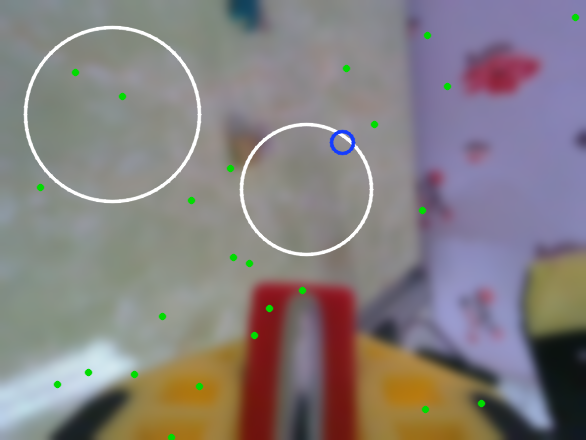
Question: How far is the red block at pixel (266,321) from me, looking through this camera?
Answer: Approximately 6.9 centimeters

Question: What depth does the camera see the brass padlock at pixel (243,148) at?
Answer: Approximately 29.5 centimeters

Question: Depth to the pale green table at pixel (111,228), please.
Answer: Approximately 21.7 centimeters

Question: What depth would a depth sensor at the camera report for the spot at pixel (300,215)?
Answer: Approximately 37.6 centimeters

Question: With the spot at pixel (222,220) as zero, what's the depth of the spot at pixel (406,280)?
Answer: Approximately 38.3 centimeters

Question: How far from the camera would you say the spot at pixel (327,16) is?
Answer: Approximately 41.9 centimeters

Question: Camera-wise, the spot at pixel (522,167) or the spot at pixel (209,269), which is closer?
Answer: The spot at pixel (209,269)

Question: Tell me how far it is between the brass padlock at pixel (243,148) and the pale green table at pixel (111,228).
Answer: Approximately 12.2 centimeters

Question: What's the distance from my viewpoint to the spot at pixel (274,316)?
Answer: Approximately 7.0 centimeters

